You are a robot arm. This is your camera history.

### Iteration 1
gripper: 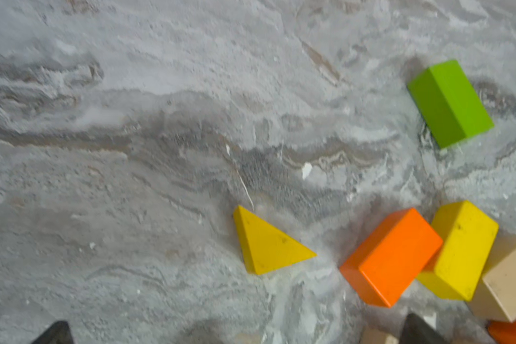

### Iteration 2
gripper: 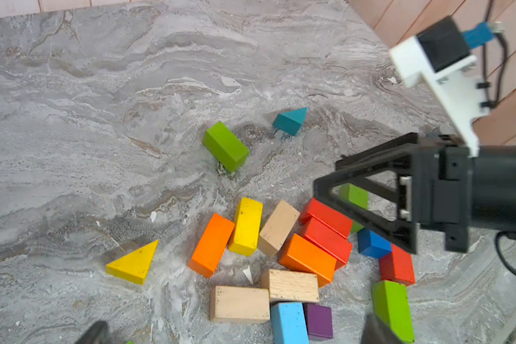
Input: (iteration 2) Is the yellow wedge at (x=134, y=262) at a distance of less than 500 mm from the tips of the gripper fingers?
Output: yes
